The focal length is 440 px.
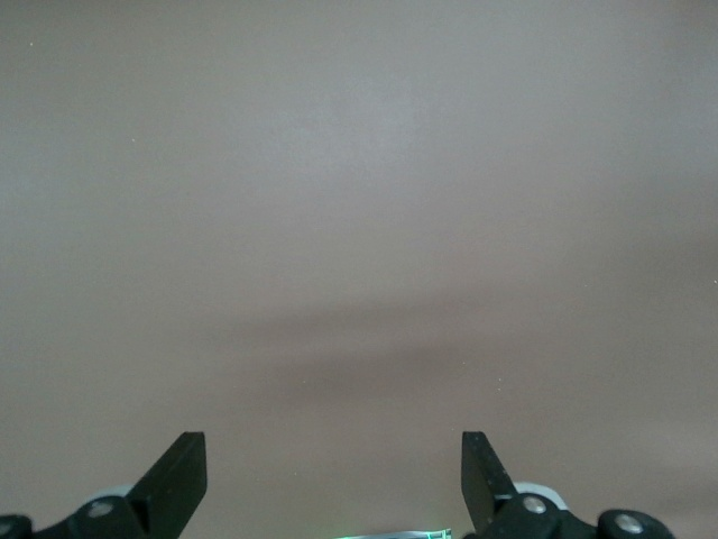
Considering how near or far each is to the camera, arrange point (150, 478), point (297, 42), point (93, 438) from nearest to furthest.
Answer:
point (150, 478), point (297, 42), point (93, 438)

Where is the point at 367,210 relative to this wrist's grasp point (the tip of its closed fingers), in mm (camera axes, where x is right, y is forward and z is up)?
(17, 439, 151)

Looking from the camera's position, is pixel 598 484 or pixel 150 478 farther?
pixel 598 484

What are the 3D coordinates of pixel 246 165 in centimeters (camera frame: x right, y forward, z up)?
(-15.8, 59.2, 14.8)

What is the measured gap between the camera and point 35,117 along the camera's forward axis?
1.901 feet

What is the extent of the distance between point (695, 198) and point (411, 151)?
406 mm

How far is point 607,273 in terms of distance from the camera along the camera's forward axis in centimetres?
62.1

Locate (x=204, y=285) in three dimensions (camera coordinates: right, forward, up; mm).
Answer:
(-225, 619, -16)

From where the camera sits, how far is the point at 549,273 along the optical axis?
0.621 meters

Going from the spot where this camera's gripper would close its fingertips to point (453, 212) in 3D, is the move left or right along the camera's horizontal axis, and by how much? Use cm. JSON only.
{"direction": "right", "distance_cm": 13.7}

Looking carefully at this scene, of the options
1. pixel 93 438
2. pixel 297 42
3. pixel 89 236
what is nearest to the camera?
pixel 297 42

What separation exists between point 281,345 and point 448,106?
1.335 ft

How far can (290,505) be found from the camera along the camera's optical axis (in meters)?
0.676

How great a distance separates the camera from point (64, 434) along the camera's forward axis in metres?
0.653

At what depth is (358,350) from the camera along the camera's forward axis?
63.6 centimetres

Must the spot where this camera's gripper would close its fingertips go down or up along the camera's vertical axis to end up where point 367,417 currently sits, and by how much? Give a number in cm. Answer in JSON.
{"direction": "down", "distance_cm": 15.2}

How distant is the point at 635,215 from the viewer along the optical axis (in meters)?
0.608

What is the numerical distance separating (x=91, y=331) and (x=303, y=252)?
0.333 metres

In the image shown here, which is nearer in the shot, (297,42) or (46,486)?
(297,42)

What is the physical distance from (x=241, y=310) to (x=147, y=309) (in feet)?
0.447

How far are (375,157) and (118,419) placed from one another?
54.3 centimetres

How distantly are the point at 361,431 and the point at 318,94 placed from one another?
0.487 m

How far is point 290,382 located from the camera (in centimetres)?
64.3

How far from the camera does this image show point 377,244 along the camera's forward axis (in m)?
0.611

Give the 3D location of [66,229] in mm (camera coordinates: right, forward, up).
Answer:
(-414, 604, 63)

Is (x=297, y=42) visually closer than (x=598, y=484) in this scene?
Yes

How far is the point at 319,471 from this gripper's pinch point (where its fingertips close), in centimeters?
56.0
